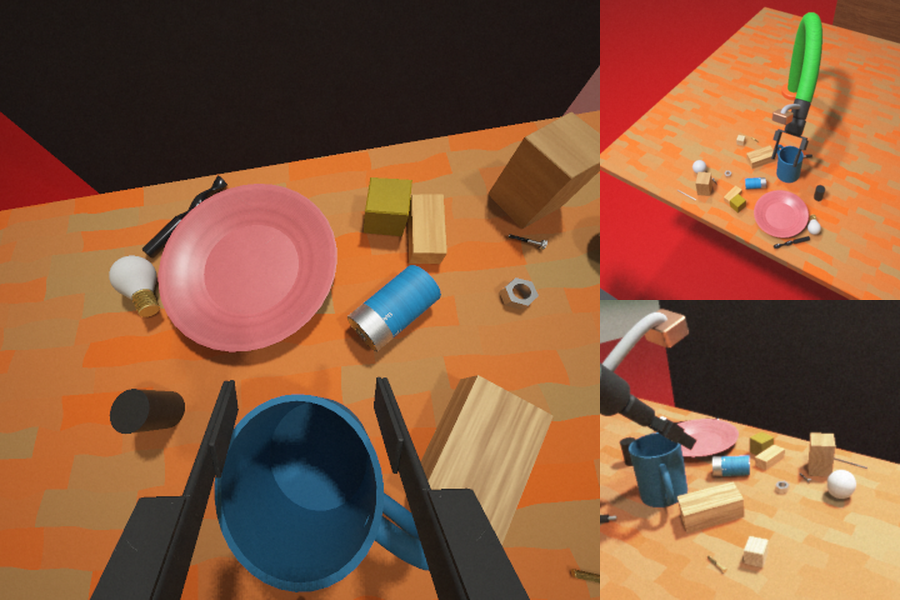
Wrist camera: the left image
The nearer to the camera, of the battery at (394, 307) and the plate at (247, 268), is the battery.
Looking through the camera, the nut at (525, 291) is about 218 millimetres away.
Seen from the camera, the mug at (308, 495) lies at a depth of 201 millimetres.
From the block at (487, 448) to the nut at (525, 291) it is 121 millimetres.
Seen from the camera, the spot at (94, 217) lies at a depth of 319 millimetres.
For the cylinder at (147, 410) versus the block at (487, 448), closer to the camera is the block.
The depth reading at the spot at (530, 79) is 578 millimetres.
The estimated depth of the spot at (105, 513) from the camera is 223 millimetres.
